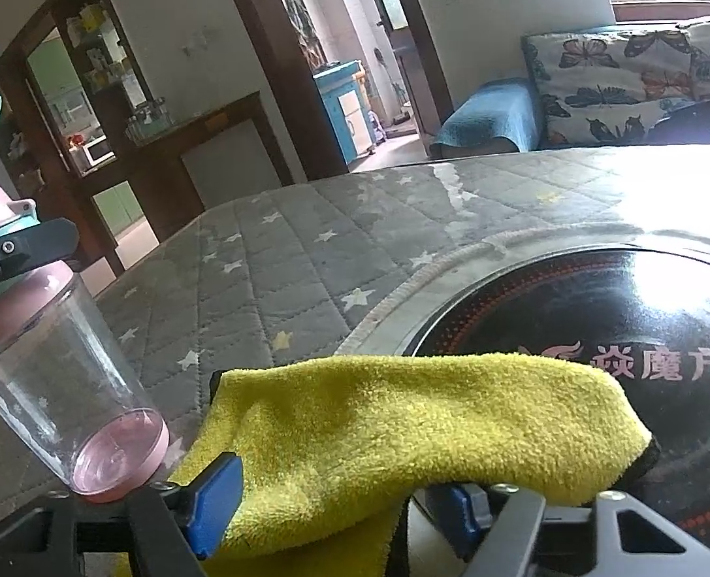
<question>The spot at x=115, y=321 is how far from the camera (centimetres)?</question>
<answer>That's 46.5 centimetres.</answer>
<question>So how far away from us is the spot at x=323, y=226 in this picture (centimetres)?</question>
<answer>Its depth is about 48.4 centimetres.</answer>
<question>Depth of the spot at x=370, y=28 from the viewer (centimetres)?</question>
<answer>It's roughly 381.5 centimetres from the lens.</answer>
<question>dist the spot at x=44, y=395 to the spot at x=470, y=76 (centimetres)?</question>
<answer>Approximately 197.0 centimetres.</answer>
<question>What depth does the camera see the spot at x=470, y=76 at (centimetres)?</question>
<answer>Roughly 183.0 centimetres from the viewpoint.</answer>
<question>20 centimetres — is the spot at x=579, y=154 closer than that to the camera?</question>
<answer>no</answer>
